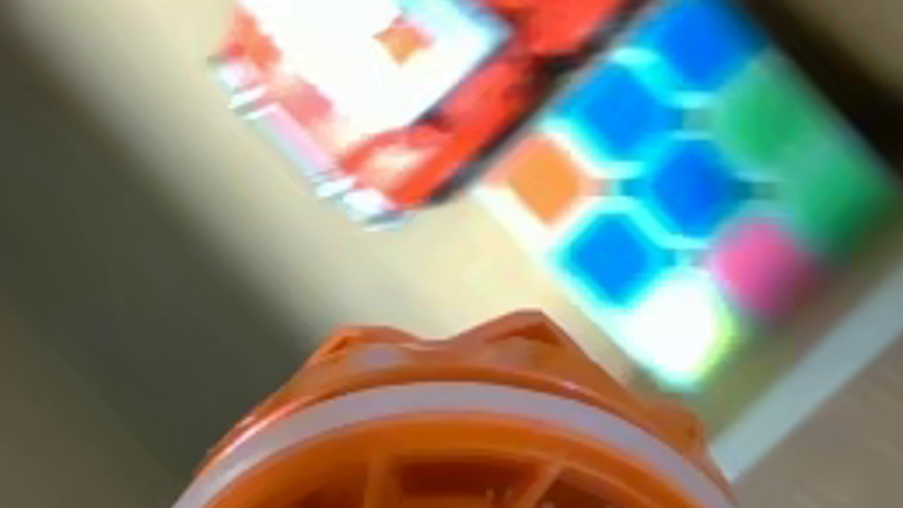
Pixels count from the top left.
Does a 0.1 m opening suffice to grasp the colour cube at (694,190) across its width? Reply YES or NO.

YES

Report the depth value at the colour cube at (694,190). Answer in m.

Looking through the camera, the colour cube at (694,190) is about 0.21 m away.

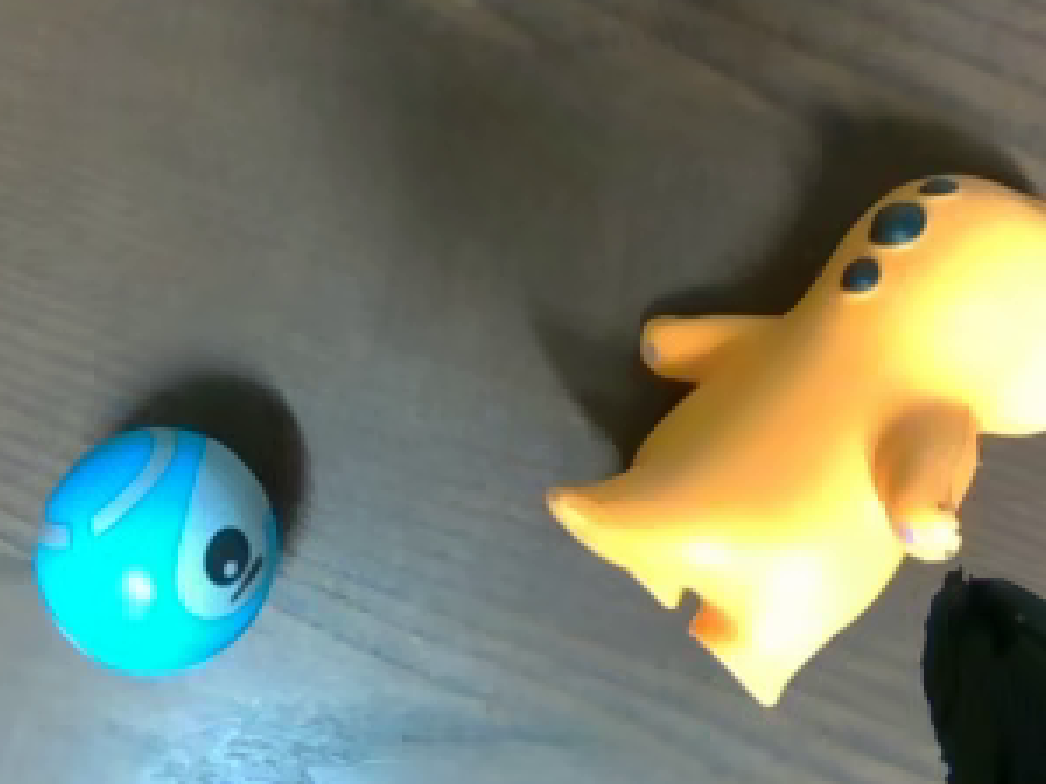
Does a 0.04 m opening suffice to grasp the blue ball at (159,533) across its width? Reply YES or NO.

NO

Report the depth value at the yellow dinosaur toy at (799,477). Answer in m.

Looking through the camera, the yellow dinosaur toy at (799,477) is about 0.26 m away.

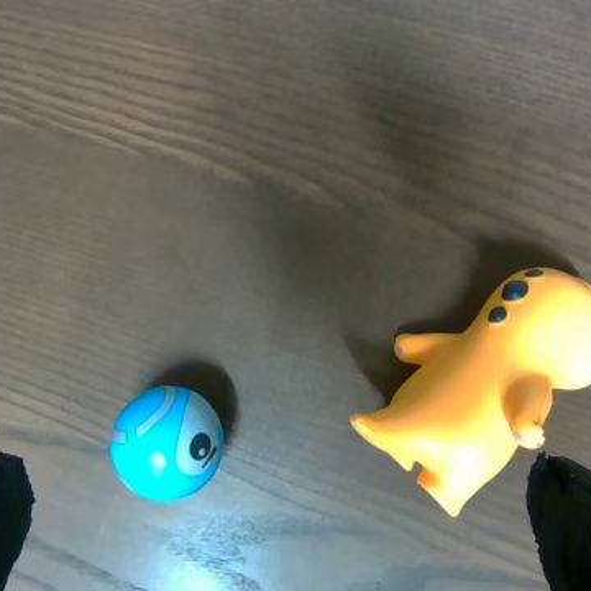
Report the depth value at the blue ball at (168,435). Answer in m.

Looking through the camera, the blue ball at (168,435) is about 0.26 m away.

